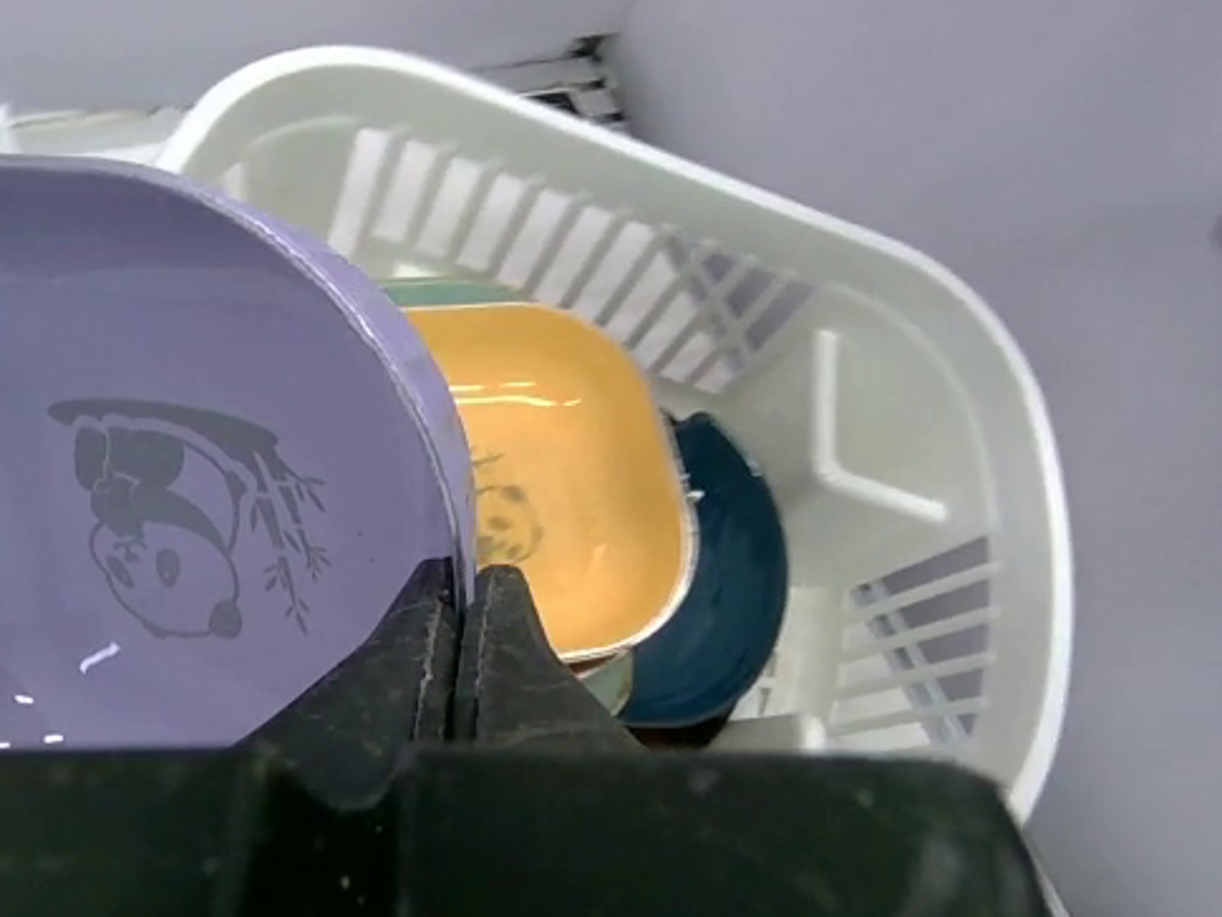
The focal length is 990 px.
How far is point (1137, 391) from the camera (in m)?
0.465
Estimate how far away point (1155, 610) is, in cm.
48.7
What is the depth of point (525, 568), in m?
0.379
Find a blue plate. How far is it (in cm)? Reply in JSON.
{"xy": [706, 656], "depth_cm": 45.8}
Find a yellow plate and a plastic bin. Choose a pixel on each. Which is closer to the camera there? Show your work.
Yellow plate: at (575, 477), depth ≈ 39.0 cm
Plastic bin: at (867, 379), depth ≈ 50.8 cm
Comparison: 39.0 < 50.8
Closer to the camera: yellow plate
